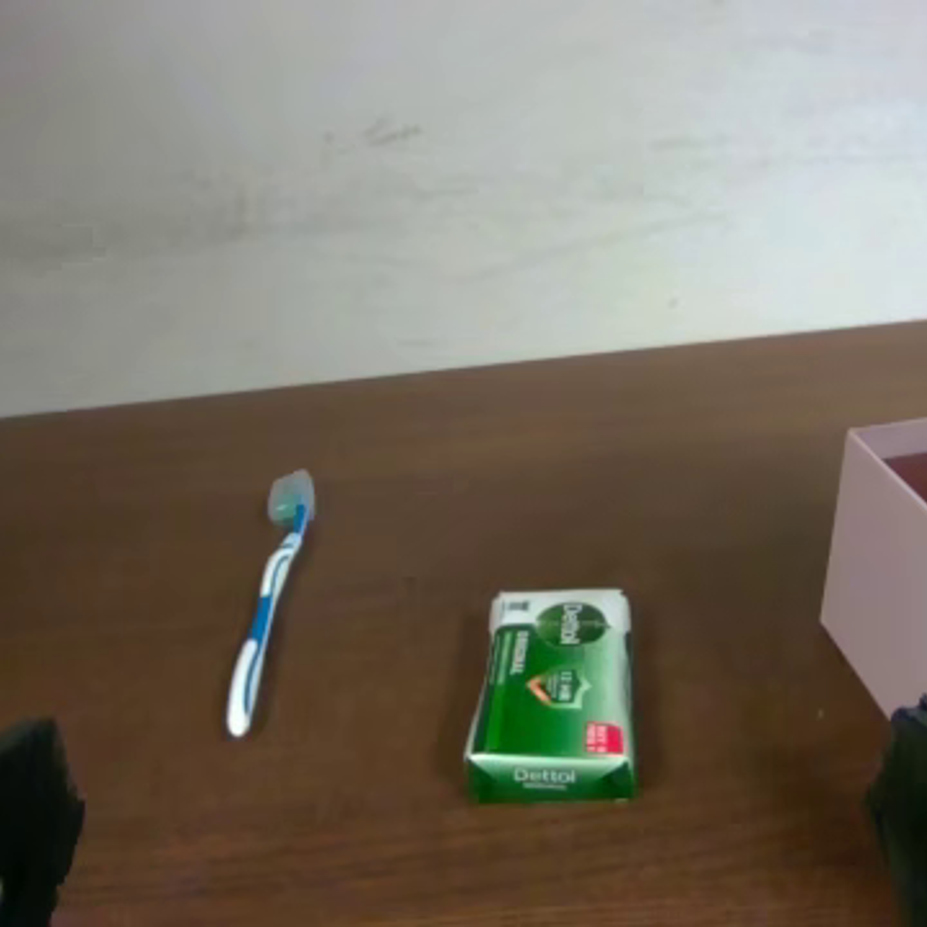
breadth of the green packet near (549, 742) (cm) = 5
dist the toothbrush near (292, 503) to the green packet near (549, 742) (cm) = 23
